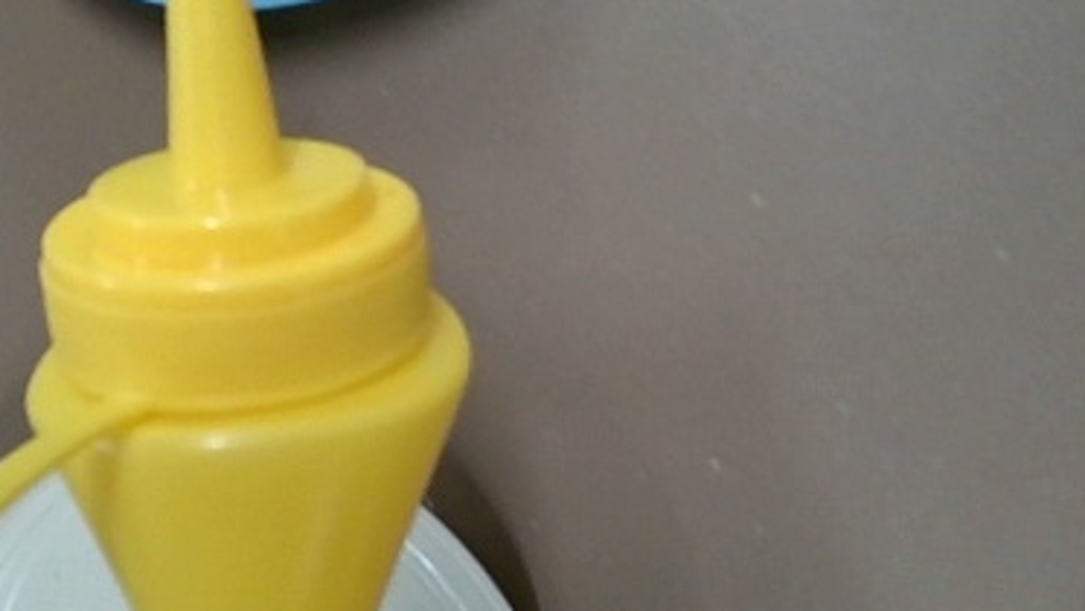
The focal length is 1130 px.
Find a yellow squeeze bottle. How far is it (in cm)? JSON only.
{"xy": [237, 283], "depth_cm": 10.1}
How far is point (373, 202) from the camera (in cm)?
11.0
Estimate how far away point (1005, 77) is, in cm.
25.3
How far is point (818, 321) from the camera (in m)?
0.27
